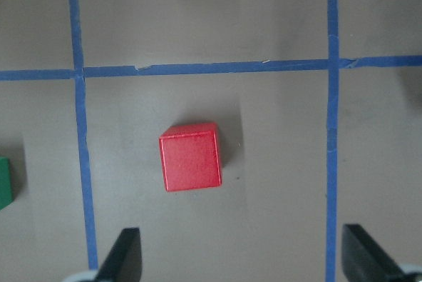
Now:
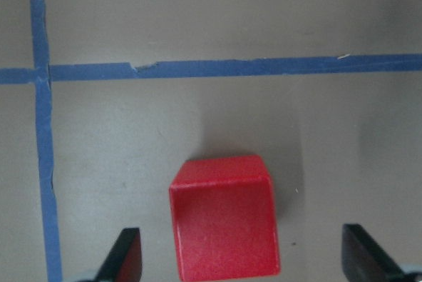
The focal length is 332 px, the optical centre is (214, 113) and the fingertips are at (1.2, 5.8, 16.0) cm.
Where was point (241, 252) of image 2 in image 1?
[199, 173]
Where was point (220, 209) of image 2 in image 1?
[187, 149]
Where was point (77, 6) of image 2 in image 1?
[101, 30]
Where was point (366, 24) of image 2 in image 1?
[279, 41]
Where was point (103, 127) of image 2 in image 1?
[118, 106]
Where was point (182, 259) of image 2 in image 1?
[166, 177]
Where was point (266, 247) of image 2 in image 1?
[213, 170]
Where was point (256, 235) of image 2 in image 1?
[208, 163]
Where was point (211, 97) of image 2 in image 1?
[185, 87]
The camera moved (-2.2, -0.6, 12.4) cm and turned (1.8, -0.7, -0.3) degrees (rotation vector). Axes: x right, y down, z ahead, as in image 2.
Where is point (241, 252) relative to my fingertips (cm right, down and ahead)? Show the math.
Match in image 1: (199, 173)
Lens distortion: small
With the camera's turn undone = (199, 173) rotated by (-1.8, 0.7, 0.3) degrees = (203, 184)
Shift in y = 184 - 252 = -68 px
Pixels from centre = 184 - 113 = 71 px
Depth = (focal length * move down - pixels from centre * move ahead) / shift = (332 * (-0.6) - 71 * 12.4) / (-68) = (-199.2 - 880.4) / (-68) = -1079.6 / (-68) = 15.9 cm
Right of the camera = (x - centre x) * depth / focal length = (241 - 214) * 15.9 / 332 = 1.3 cm
Down from the camera = (y - centre y) * depth / focal length = (252 - 113) * 15.9 / 332 = 6.7 cm
From the fingertips = (right, down, depth) - fingertips = (1.3, 6.7, 15.9) - (1.2, 5.8, 16.0) = (0.1, 0.9, -0.1) cm
Is that point where the fingertips would close? yes
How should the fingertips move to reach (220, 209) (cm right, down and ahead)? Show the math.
Match in image 1: (187, 149)
Lens distortion: small
With the camera's turn undone = (187, 149) rotated by (-1.8, 0.7, 0.3) degrees = (191, 159)
Shift in y = 159 - 209 = -50 px
Pixels from centre = 159 - 113 = 46 px
Depth = (focal length * move down - pixels from centre * move ahead) / shift = (332 * (-0.6) - 46 * 12.4) / (-50) = (-199.2 - 570.4) / (-50) = -769.6 / (-50) = 15.4 cm
Right of the camera = (x - centre x) * depth / focal length = (220 - 214) * 15.4 / 332 = 0.3 cm
Down from the camera = (y - centre y) * depth / focal length = (209 - 113) * 15.4 / 332 = 4.5 cm
From the fingertips = (right, down, depth) - fingertips = (0.3, 4.5, 15.4) - (1.2, 5.8, 16.0) = (-0.9, -1.3, -0.6) cm
Is that point where the fingertips would close? maybe
